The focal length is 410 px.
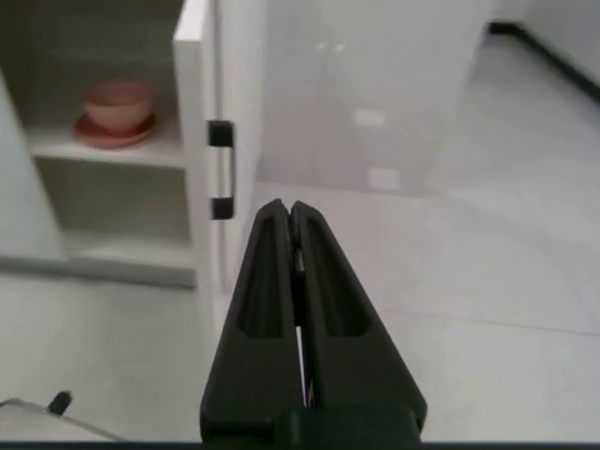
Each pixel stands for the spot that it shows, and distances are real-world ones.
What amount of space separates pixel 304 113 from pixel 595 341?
919 millimetres

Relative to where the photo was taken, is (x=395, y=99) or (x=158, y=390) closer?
(x=158, y=390)

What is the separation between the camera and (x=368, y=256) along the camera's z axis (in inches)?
44.52

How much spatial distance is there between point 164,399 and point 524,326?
0.829 metres

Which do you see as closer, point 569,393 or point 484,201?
point 569,393

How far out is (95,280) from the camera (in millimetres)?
984

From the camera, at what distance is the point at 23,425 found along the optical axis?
524 millimetres

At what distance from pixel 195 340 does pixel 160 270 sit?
0.649 feet

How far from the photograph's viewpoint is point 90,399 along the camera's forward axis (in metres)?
0.779

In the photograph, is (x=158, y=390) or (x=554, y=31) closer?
(x=158, y=390)

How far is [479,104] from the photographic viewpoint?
184.2 centimetres

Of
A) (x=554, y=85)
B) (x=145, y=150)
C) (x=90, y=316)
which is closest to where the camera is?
(x=145, y=150)

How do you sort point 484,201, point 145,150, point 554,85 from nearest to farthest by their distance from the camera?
point 145,150 → point 484,201 → point 554,85

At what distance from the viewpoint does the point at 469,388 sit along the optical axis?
880 millimetres

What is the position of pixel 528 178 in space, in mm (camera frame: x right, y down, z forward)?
(766, -158, 1461)

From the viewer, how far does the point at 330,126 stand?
126.0 centimetres

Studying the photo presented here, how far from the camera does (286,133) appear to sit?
1.280 meters

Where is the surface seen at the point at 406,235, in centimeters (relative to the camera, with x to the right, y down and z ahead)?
(30.2, 3.1, 121.0)

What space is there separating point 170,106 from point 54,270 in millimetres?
526

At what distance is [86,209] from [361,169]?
2.740ft

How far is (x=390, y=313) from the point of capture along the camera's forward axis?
3.283ft

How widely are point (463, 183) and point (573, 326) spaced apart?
0.553 meters

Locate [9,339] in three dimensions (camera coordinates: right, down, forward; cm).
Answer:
(-64.7, 25.6, 85.4)
